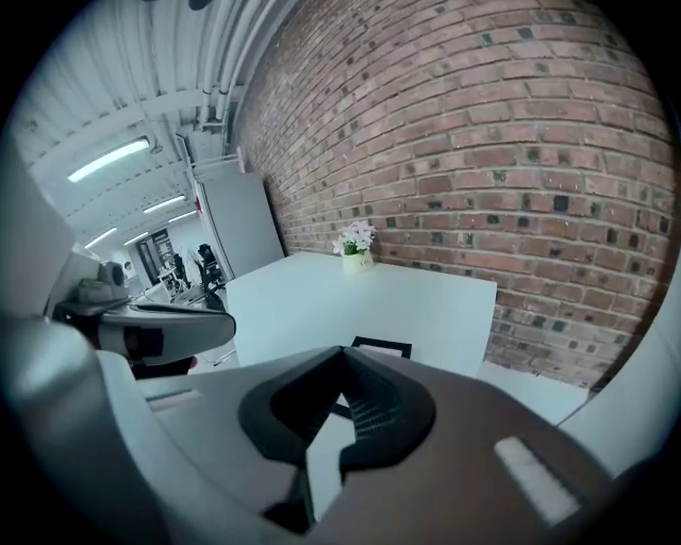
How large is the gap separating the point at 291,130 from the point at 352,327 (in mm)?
1120

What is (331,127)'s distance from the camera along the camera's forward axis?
58.0 cm

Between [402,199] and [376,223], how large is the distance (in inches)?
6.08

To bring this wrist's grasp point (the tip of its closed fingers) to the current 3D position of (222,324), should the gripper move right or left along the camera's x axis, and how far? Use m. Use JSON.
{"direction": "left", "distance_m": 0.083}

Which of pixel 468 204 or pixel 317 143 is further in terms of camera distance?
pixel 317 143

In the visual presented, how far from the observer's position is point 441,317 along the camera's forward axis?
12.20 inches

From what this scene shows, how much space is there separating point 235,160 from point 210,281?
7.984 feet

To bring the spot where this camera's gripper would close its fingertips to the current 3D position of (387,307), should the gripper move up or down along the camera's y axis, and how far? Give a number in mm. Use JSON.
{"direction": "down", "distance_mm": 46}

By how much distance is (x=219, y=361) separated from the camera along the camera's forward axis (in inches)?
45.31

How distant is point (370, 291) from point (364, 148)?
529 millimetres

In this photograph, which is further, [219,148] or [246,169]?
[219,148]

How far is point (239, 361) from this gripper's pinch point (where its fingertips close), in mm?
355

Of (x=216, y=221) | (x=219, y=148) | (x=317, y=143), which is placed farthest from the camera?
(x=219, y=148)

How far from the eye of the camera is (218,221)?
3.413 ft

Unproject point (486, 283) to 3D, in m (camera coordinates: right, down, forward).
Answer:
(0.409, 0.044, 0.363)

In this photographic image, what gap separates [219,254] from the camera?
1.08 meters

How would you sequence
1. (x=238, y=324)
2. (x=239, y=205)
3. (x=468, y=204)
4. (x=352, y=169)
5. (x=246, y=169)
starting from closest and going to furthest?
(x=468, y=204), (x=238, y=324), (x=352, y=169), (x=239, y=205), (x=246, y=169)

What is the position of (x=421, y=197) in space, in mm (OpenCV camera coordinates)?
(255, -228, 461)

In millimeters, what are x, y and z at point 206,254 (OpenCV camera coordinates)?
(-1171, -114, 1138)

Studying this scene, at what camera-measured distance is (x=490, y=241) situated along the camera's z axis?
1.165 ft

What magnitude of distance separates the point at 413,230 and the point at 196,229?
5.43 meters

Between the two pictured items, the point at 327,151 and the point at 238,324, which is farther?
the point at 327,151

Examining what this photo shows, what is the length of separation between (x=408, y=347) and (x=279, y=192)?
1.36 m

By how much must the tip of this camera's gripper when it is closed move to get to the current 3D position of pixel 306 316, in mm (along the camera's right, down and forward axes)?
(-93, 83, 326)

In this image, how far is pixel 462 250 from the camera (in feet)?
1.41

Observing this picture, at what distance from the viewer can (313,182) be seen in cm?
83.0

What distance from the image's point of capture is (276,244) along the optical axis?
140.2 centimetres
